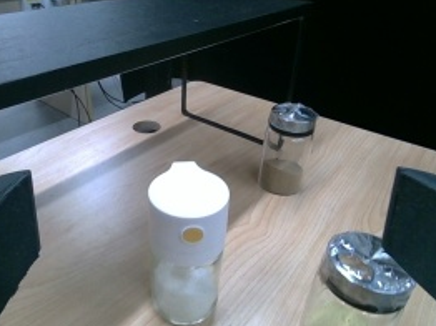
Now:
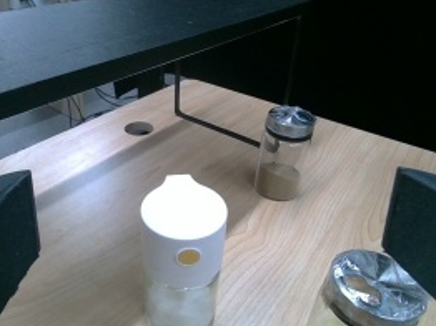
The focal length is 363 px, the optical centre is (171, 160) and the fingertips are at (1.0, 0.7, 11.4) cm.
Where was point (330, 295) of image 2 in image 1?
[326, 272]
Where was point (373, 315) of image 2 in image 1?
[365, 288]
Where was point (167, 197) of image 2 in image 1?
[173, 180]
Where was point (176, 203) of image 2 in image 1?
[182, 185]
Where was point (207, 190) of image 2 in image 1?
[210, 175]
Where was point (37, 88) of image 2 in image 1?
[56, 75]
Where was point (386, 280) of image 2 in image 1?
[379, 258]
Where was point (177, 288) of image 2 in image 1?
[182, 267]
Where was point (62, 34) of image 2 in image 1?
[75, 29]
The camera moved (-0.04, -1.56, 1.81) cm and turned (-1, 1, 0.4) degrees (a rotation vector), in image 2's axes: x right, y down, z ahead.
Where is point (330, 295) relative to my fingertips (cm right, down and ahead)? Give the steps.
In image 1: (326, 272)
Lens distortion: small
Without the rotation = (326, 272) rotated by (1, -1, -0.4) degrees = (319, 263)
Disparity in y = 263 - 295 = -32 px
Pixels from centre = 263 - 160 = 103 px
Depth = (focal length × move down - pixels from centre × move ahead) / disparity = (363 × (-1.56) - 103 × 1.81) / (-32) = (-566.28 - 186.43) / (-32) = -752.71 / (-32) = 23.5 cm
Right of the camera = (x - centre x) × depth / focal length = (330 - 171) × 23.5 / 363 = 10.3 cm
Down from the camera = (y - centre y) × depth / focal length = (295 - 160) × 23.5 / 363 = 8.7 cm
Offset = (right, down, depth) - fingertips = (10.3, 8.7, 23.5) - (1.0, 0.7, 11.4) = (9.3, 8.0, 12.1) cm
Between the fingers? no
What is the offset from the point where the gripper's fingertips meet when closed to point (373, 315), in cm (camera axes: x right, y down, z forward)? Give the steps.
In image 1: (365, 288)
Lens distortion: small
Without the rotation = (365, 288) rotated by (1, -1, -0.4) degrees = (357, 278)
Disparity in y = 278 - 315 = -37 px
Pixels from centre = 278 - 160 = 118 px
Depth = (focal length × move down - pixels from centre × move ahead) / disparity = (363 × (-1.56) - 118 × 1.81) / (-37) = (-566.28 - 213.58) / (-37) = -779.86 / (-37) = 21.1 cm
Right of the camera = (x - centre x) × depth / focal length = (373 - 171) × 21.1 / 363 = 11.7 cm
Down from the camera = (y - centre y) × depth / focal length = (315 - 160) × 21.1 / 363 = 9.0 cm
Offset = (right, down, depth) - fingertips = (11.7, 9.0, 21.1) - (1.0, 0.7, 11.4) = (10.7, 8.3, 9.7) cm
Between the fingers? no
